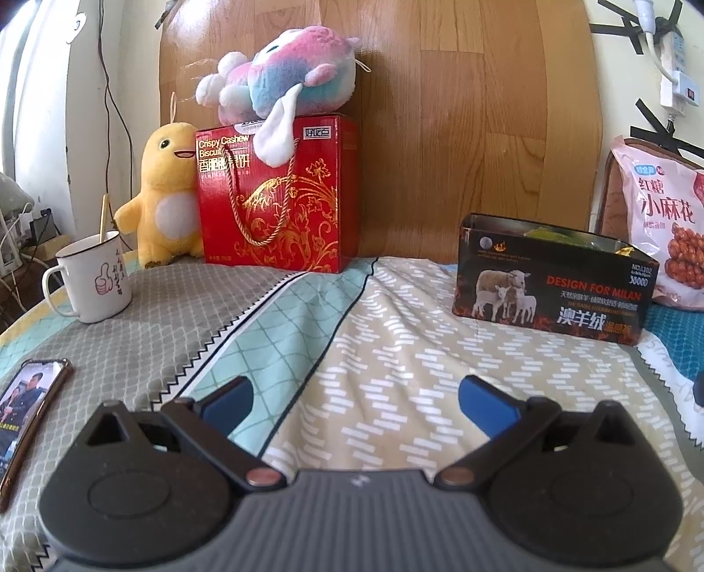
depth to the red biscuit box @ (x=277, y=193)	378 mm
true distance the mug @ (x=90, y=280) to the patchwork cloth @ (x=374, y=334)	302 mm
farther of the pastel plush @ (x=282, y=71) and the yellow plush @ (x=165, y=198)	The yellow plush
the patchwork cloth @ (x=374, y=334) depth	267 mm
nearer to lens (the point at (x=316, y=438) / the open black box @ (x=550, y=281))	The point at (x=316, y=438)
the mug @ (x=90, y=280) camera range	259 mm
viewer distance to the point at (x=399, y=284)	359 mm
